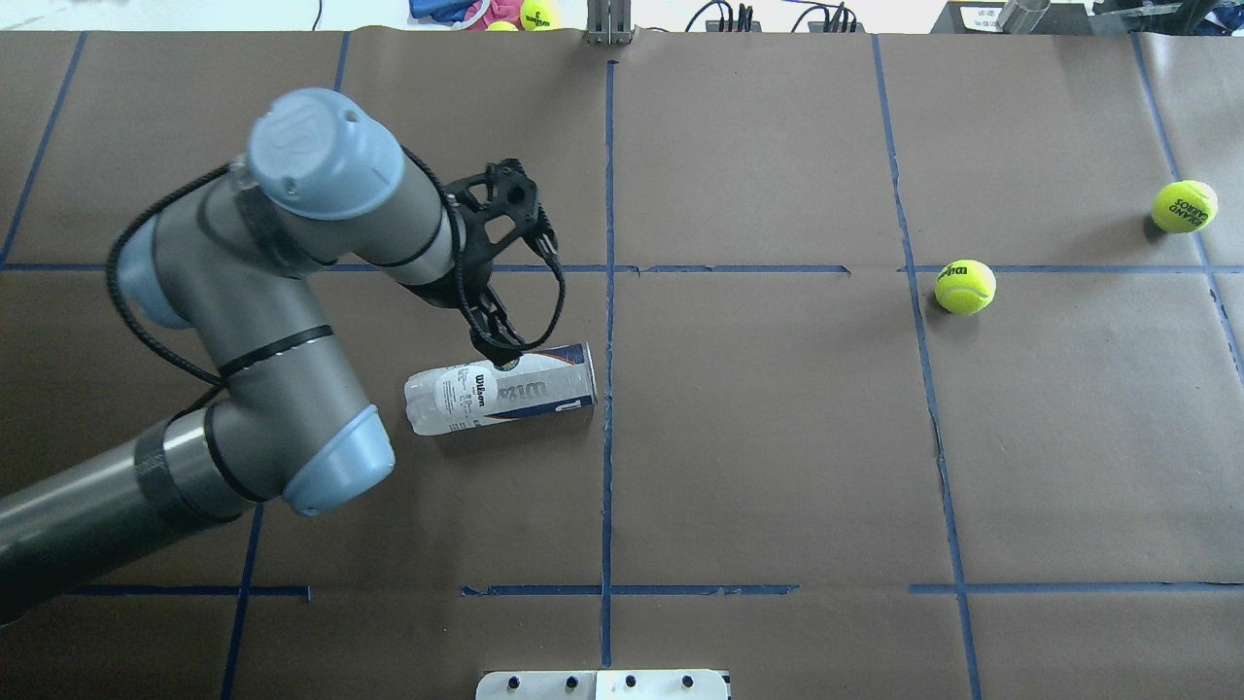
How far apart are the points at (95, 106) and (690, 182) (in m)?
0.865
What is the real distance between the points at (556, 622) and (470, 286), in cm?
39.5
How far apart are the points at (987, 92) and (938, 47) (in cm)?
10.6
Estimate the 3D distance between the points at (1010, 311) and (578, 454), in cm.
58.6
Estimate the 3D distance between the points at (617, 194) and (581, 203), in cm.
5.1
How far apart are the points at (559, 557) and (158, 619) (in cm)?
43.6
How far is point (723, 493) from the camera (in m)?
0.794
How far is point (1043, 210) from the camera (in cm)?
93.6
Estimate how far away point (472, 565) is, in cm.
76.3
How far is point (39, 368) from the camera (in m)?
0.836
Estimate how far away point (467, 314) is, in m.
0.595
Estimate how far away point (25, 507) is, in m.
0.427
